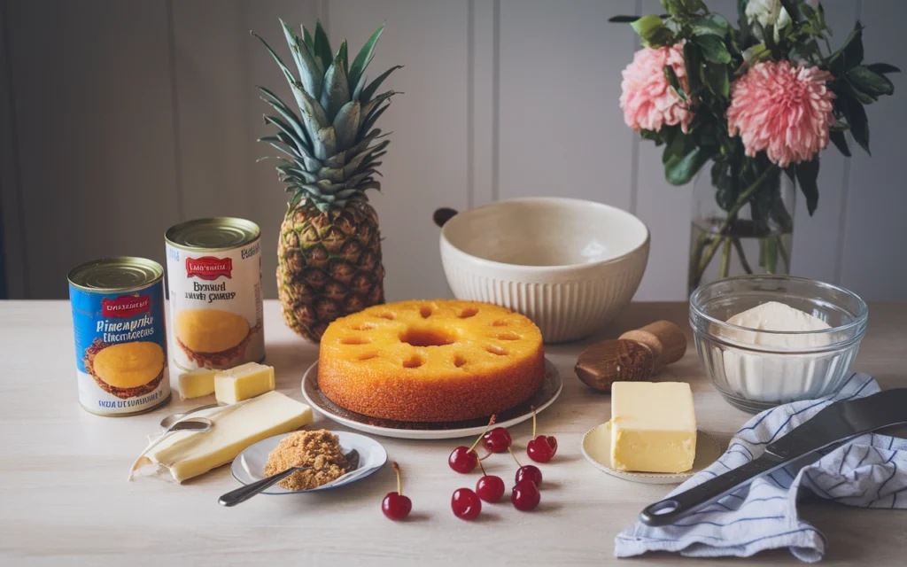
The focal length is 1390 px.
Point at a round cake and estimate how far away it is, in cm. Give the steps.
Location: (430, 361)
Edges: (318, 363), (543, 357)
Apparent span = √((543 - 318)² + (363 - 357)²) = 225 px
Actual span ≈ 20.3 cm
Depth = focal length × actual span / apparent span = 1390 × 20.3 / 225 = 125.4 cm
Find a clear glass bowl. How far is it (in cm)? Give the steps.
Location: (777, 352)
Edges: (694, 339), (862, 339)
Apparent span = 862 - 694 = 168 px
Actual span ≈ 15.0 cm
Depth = focal length × actual span / apparent span = 1390 × 15.0 / 168 = 124.1 cm
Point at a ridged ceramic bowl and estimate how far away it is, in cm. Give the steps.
Location: (548, 260)
Edges: (441, 250), (644, 271)
Apparent span = √((644 - 441)² + (271 - 250)²) = 204 px
Actual span ≈ 21.3 cm
Depth = focal length × actual span / apparent span = 1390 × 21.3 / 204 = 145.1 cm
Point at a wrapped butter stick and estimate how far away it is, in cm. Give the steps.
Location: (227, 435)
Edges: (133, 470), (305, 404)
Apparent span = √((305 - 133)² + (470 - 404)²) = 184 px
Actual span ≈ 15.9 cm
Depth = focal length × actual span / apparent span = 1390 × 15.9 / 184 = 120.1 cm
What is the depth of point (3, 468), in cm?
117.7
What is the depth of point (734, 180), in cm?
147.4
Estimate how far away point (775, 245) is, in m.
1.472
